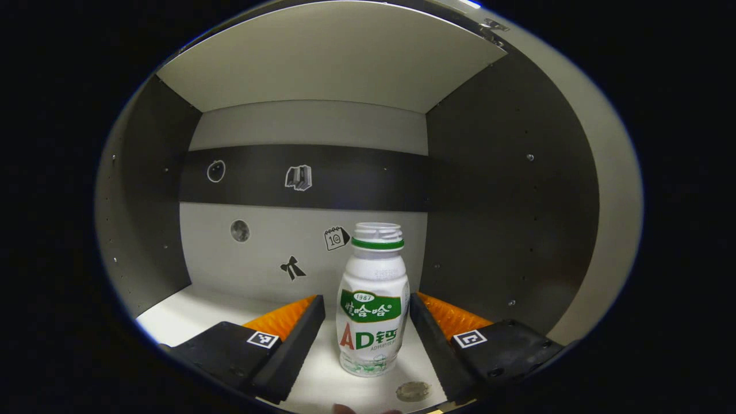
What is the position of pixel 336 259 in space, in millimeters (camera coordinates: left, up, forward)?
(49, -93, 290)

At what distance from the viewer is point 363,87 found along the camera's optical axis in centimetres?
24.6

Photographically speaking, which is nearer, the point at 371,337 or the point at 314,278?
the point at 371,337

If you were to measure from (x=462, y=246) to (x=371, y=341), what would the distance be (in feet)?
0.58

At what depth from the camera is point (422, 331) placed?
0.335 ft

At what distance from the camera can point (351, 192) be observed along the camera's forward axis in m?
0.29

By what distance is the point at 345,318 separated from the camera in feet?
0.40

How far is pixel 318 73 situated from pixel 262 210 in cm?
26.5

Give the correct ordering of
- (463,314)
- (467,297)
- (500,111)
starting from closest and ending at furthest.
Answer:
(463,314)
(500,111)
(467,297)

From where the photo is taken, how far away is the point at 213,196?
23.8cm

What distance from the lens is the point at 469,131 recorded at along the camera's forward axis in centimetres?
20.3

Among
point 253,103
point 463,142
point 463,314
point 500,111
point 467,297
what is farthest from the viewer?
point 253,103

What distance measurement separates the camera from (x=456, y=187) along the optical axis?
242mm

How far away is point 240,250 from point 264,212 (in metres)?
0.09

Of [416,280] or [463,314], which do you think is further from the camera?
[416,280]

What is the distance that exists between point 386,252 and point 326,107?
30.3 centimetres

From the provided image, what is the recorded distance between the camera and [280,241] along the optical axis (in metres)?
0.27

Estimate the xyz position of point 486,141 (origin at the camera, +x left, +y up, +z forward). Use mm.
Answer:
(-145, 94, 175)

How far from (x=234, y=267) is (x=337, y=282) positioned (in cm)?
19.2

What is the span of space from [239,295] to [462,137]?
1.597ft

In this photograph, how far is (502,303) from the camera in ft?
0.43

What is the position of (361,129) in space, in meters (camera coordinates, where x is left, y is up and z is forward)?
(0.008, 0.162, 0.295)

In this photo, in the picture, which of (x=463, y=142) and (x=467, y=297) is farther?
(x=463, y=142)
